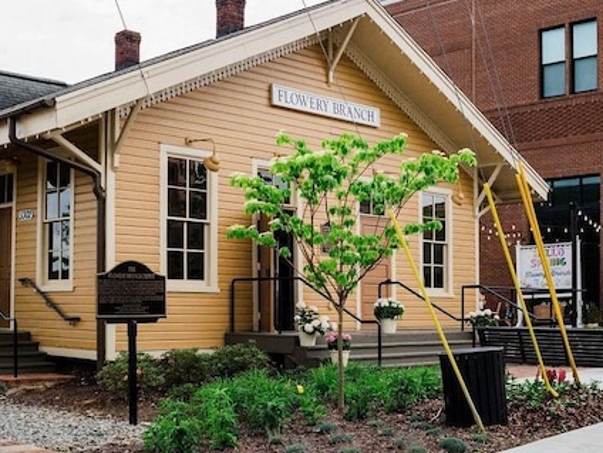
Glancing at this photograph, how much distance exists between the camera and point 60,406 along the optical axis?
11685mm

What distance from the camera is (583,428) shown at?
9.60m

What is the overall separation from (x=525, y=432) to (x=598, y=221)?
1837cm

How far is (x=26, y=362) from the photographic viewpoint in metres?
13.7

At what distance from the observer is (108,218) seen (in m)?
12.9

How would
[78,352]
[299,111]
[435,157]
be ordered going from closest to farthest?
[435,157] < [78,352] < [299,111]

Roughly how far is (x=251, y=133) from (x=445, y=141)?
5.09 metres

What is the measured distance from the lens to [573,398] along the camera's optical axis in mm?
10464

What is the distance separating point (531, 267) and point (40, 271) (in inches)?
504

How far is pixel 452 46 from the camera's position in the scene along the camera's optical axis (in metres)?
31.0

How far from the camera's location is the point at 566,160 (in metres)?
27.5

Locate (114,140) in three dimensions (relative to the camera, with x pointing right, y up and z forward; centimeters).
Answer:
(-260, 120, 1305)

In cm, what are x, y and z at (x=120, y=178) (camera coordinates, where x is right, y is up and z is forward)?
(-255, 67, 1319)

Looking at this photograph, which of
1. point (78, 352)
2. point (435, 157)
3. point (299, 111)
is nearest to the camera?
point (435, 157)

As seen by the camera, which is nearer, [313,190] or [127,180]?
[313,190]

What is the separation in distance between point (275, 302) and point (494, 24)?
17974 millimetres

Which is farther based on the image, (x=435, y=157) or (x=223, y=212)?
(x=223, y=212)

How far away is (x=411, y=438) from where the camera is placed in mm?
8862

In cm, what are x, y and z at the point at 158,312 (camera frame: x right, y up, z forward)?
(-163, -98, 1071)

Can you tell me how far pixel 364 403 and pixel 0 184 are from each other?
8.44 meters

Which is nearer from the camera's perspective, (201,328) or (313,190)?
(313,190)

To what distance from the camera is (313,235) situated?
10370 millimetres

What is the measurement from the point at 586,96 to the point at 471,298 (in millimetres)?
10892
